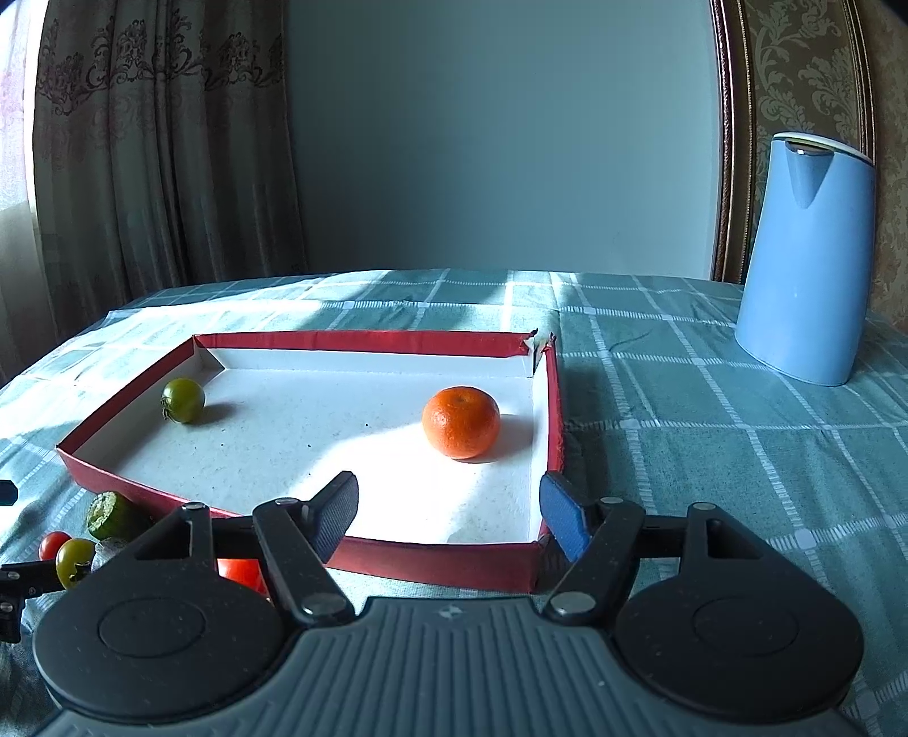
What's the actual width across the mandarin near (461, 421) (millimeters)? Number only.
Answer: 44
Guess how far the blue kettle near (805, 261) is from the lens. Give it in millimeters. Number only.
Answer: 271
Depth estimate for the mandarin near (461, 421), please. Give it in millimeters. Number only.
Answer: 229
